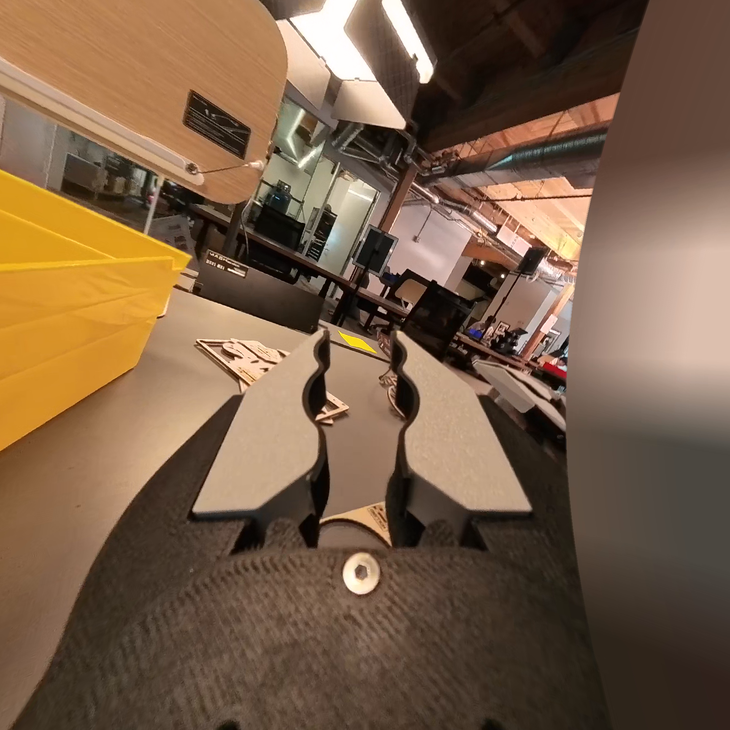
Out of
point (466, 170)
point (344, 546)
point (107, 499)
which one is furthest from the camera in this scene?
point (466, 170)

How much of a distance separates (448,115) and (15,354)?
5.47 metres

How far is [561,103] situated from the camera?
8.919 feet

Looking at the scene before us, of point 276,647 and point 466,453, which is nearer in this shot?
point 276,647

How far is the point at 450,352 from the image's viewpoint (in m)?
3.94

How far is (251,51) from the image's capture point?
1.221ft

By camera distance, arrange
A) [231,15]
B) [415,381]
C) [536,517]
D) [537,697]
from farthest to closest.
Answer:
1. [231,15]
2. [415,381]
3. [536,517]
4. [537,697]

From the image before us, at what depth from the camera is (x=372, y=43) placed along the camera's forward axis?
43.8 centimetres

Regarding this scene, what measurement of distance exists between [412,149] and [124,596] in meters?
5.59

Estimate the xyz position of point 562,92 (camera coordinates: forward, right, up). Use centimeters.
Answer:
(262.3, 168.8, 233.3)

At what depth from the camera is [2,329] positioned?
0.11 metres

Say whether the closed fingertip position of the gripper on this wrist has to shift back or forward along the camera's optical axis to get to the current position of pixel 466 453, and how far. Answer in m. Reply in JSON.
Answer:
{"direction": "back", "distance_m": 0.076}

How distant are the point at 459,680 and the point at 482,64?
5050 mm

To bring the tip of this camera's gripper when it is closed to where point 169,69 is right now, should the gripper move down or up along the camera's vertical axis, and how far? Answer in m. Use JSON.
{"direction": "up", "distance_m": 0.302}

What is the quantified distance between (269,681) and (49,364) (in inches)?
7.05

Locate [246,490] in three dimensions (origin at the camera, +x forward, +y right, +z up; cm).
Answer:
(6.7, -2.6, -2.7)

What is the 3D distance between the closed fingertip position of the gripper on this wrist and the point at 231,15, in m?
0.46

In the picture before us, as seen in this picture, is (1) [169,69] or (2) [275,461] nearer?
(2) [275,461]

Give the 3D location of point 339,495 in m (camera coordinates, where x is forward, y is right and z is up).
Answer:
(0.228, -0.019, -0.097)

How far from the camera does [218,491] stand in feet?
0.22

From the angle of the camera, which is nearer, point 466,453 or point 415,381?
point 466,453

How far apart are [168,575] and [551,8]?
4.13 meters

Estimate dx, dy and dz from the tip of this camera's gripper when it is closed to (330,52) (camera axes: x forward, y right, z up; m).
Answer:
(0.453, -0.067, 0.602)

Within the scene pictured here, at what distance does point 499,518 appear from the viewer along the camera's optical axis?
6.3 centimetres

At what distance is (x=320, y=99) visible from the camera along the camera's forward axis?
0.68 metres

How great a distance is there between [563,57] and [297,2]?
366.3 centimetres

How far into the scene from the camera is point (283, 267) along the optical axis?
3047 millimetres
